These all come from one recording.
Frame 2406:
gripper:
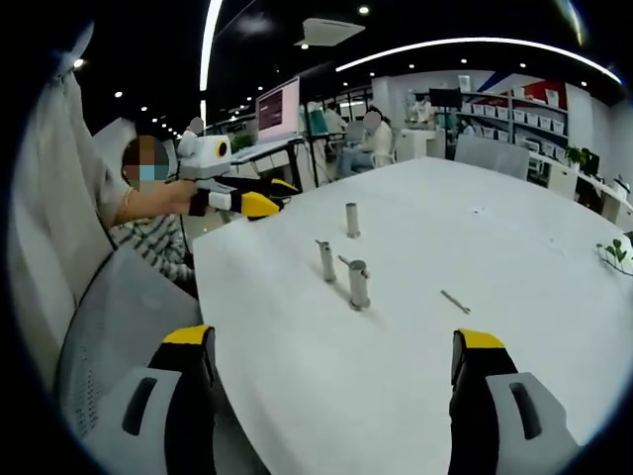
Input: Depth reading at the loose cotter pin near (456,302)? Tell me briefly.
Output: Maybe 22.7 centimetres.
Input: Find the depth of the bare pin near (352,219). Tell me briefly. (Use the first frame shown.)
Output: Estimated at 38.0 centimetres.
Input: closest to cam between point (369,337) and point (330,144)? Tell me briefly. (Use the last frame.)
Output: Point (369,337) is closer to the camera.
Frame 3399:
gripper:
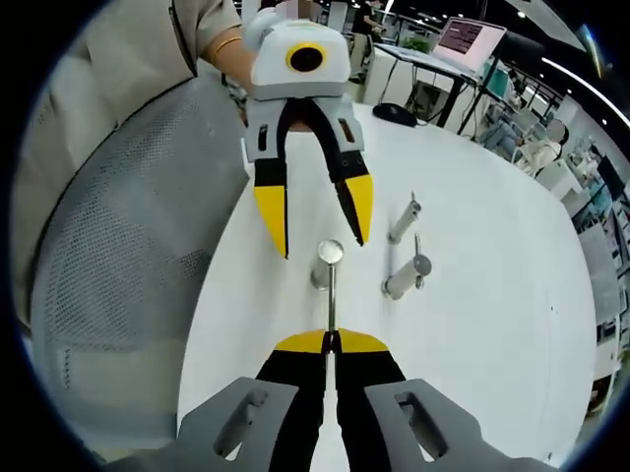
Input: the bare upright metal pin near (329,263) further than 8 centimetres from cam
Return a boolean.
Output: true
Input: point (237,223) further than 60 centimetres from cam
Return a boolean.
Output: false
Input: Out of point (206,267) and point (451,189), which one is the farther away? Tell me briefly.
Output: Point (451,189) is more distant.
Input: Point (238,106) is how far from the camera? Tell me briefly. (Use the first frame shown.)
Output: That's 412.3 centimetres.
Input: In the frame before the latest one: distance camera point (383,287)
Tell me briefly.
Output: Somewhere near 27.8 centimetres.
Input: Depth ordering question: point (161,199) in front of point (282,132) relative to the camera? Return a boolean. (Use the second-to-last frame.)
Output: true
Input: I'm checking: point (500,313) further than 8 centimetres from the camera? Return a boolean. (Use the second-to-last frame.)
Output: true
